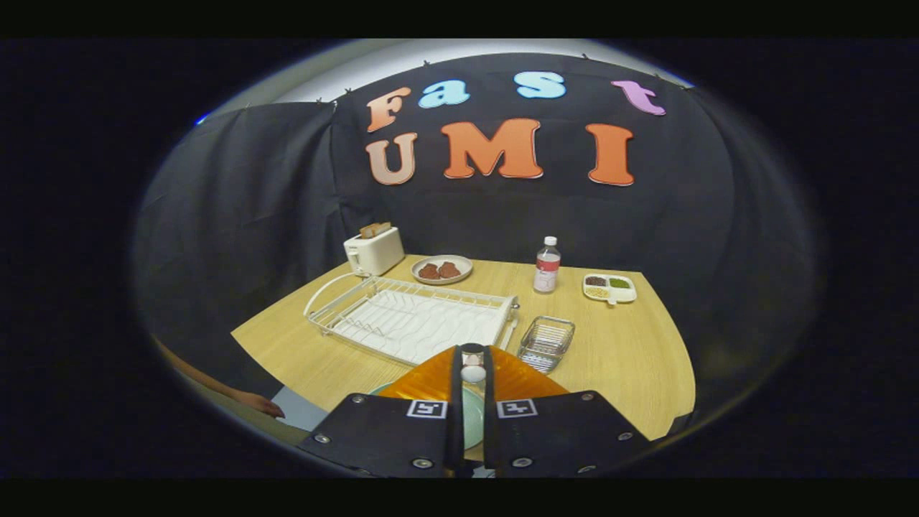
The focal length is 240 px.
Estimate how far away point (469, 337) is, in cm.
47.1
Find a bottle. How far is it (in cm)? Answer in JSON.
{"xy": [547, 257], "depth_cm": 55.8}
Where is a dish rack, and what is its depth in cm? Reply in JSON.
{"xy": [400, 318], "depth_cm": 54.6}
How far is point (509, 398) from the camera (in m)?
0.08
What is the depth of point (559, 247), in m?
0.76
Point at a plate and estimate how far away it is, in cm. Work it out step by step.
Location: (464, 264)
Edge pixels: (411, 269), (471, 269)
Apparent size = 471 - 411 = 60 px
Actual size ≈ 20.2 cm
Depth = focal length × actual size / apparent size = 240 × 20.2 / 60 = 80.8 cm
